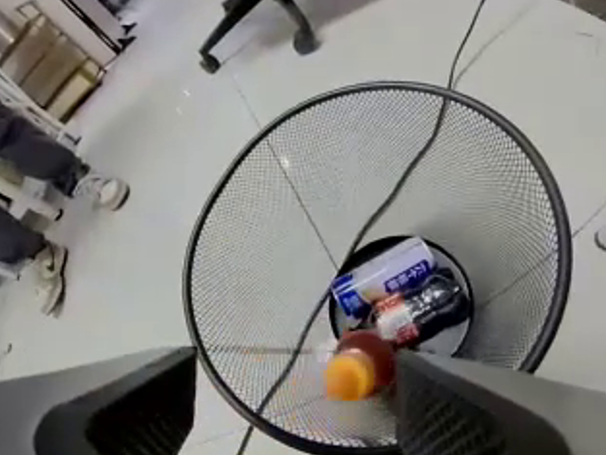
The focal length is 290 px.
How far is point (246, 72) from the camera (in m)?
0.86
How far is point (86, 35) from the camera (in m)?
1.66
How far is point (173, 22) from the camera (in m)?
1.66
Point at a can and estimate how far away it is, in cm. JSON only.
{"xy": [401, 266], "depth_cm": 35.0}
